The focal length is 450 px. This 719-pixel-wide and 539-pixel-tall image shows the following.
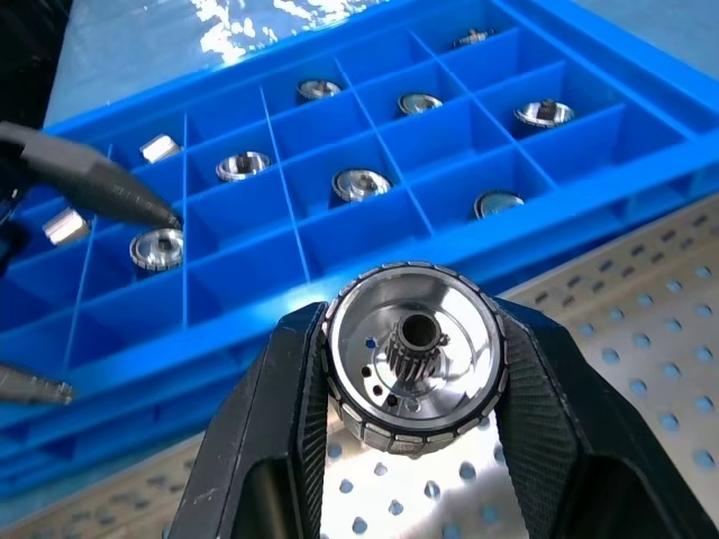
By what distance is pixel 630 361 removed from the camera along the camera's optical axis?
0.584 feet

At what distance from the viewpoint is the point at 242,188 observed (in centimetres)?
23.1

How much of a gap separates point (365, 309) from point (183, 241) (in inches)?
5.75

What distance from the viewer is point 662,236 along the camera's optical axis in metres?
0.176

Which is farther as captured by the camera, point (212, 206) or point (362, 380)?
point (212, 206)

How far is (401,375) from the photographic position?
0.083 metres

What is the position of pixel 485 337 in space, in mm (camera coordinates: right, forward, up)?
(25, 84, -12)

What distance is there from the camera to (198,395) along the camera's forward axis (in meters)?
0.176

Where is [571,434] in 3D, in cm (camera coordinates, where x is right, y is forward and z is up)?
(3.0, 6.0, -2.2)

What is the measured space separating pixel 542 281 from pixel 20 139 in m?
0.191

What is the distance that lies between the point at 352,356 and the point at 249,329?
74 millimetres

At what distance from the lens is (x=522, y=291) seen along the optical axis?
16.4 cm

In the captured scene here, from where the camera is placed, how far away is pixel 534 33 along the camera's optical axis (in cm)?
24.7

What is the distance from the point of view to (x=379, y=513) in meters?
0.164

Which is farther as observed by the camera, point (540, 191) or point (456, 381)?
point (540, 191)

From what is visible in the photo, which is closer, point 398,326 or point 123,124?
point 398,326

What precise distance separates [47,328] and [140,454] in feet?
0.235
